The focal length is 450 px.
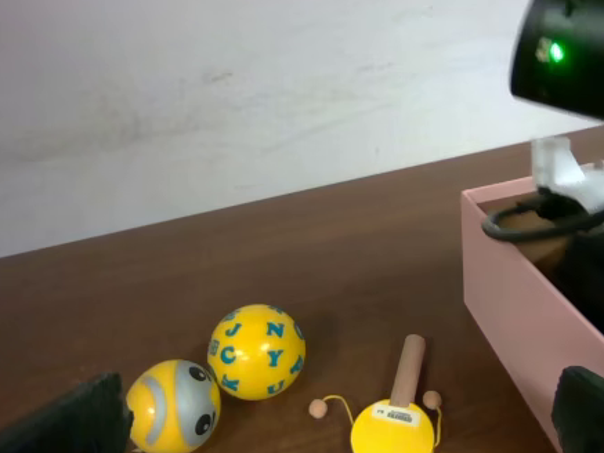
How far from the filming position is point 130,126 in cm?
56.5

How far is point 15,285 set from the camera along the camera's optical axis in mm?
552

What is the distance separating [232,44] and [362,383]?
1.346 feet

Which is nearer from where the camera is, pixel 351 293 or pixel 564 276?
pixel 564 276

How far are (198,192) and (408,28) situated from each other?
0.34 metres

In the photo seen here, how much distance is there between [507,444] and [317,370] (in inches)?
5.42

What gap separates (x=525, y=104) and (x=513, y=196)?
37.6 centimetres

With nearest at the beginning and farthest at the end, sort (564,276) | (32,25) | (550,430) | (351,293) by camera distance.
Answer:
1. (564,276)
2. (550,430)
3. (351,293)
4. (32,25)

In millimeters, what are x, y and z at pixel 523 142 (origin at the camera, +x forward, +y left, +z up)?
(625, -322, 122)

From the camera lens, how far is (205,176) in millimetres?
603

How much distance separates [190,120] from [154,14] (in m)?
0.12

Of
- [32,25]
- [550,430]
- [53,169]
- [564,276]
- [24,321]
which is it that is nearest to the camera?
[564,276]

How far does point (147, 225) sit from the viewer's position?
2.055 feet

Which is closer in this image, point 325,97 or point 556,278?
point 556,278

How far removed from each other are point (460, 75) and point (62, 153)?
1.672 feet

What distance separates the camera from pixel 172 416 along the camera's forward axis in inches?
10.26

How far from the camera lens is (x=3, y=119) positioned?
55.1 cm

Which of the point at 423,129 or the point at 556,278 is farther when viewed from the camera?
the point at 423,129

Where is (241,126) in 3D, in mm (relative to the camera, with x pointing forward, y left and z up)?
(578, 75, 126)

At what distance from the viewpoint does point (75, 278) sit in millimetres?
536

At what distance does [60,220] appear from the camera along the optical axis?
2.008ft

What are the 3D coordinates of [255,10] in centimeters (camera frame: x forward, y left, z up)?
(52.1, 5.2, 24.6)

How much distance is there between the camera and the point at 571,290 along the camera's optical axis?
0.682 ft
